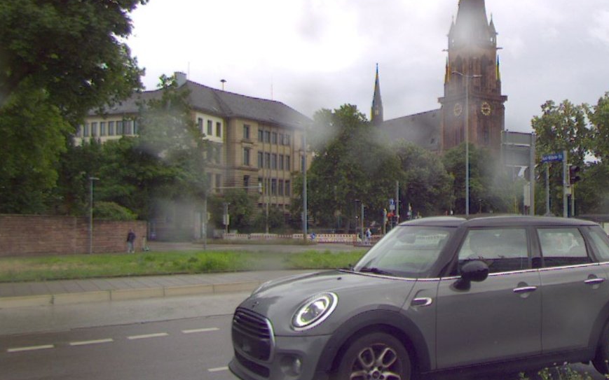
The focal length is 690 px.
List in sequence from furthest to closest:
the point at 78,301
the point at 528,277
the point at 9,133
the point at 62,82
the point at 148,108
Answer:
1. the point at 148,108
2. the point at 9,133
3. the point at 62,82
4. the point at 78,301
5. the point at 528,277

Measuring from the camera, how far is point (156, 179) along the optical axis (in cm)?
6089

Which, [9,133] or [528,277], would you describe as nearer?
[528,277]

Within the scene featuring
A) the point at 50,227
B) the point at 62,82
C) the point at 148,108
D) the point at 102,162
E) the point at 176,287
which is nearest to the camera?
the point at 176,287

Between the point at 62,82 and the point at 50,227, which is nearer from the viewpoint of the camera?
the point at 62,82

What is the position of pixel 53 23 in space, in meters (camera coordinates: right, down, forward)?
(-6.10, -3.97, 18.40)

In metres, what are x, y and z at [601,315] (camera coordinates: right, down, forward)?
(2.63, 1.07, 5.80)

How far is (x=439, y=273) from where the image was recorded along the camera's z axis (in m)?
5.60

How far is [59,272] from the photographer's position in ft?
54.5

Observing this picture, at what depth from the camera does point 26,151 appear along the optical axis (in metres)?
38.0

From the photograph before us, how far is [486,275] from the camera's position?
550 centimetres

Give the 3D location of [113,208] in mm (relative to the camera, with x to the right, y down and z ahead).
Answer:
(-12973, 1232, 50442)

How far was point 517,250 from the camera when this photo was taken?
7.25 m

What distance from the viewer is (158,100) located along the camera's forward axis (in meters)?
66.2

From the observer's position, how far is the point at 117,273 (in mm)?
16437

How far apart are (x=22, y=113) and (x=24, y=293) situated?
1053 inches

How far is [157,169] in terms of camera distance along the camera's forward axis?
59.8 metres

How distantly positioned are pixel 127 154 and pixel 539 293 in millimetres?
58654

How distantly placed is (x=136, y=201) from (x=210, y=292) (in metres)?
45.8

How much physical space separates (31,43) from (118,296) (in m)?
7.99

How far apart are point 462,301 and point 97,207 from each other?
1854 inches

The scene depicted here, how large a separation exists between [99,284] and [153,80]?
181 ft
